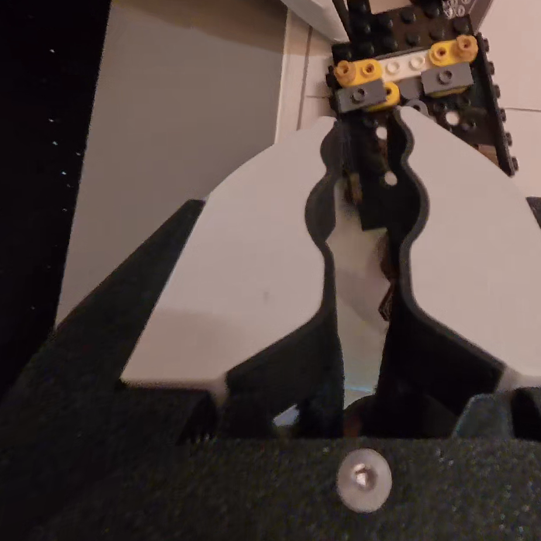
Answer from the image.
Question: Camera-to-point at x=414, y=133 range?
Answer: 10.5 cm.

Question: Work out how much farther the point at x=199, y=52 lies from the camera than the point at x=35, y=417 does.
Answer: 10.1 cm.

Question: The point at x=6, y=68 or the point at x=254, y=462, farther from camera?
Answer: The point at x=6, y=68.

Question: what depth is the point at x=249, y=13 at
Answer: 16.6 cm.

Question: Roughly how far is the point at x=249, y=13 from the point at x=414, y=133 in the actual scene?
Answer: 9.8 cm.

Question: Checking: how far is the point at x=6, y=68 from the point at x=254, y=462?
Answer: 19.0 cm.

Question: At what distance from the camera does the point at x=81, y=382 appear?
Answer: 7.5 cm.

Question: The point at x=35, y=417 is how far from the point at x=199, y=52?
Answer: 14.2 cm.

